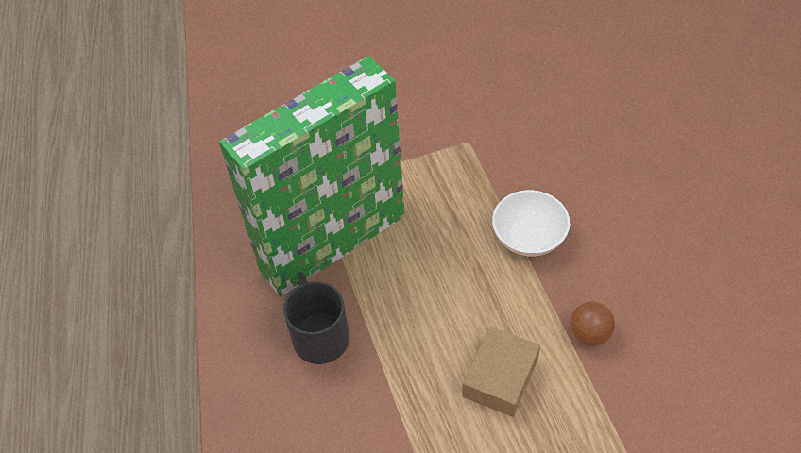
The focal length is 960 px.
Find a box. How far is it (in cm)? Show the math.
Pixel: (319, 174)
Endpoints: (244, 222), (398, 134)
Span in pixels = √((398 - 244)² + (222 - 134)²) = 177 px
True span ≈ 22.4 cm
Depth = focal length × true span / span in pixels = 960 × 22.4 / 177 = 121.5 cm
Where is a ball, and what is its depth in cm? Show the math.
Pixel: (592, 323)
Endpoints: (570, 323), (614, 323)
Span in pixels = 614 - 570 = 44 px
True span ≈ 5.5 cm
Depth = focal length × true span / span in pixels = 960 × 5.5 / 44 = 120.0 cm
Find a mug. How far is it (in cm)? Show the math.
Pixel: (314, 316)
Endpoints: (308, 283), (324, 362)
Span in pixels = √((324 - 308)² + (362 - 283)²) = 81 px
True span ≈ 10.5 cm
Depth = focal length × true span / span in pixels = 960 × 10.5 / 81 = 124.4 cm
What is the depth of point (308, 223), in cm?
122.8
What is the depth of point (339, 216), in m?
1.264
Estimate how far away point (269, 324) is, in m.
1.284
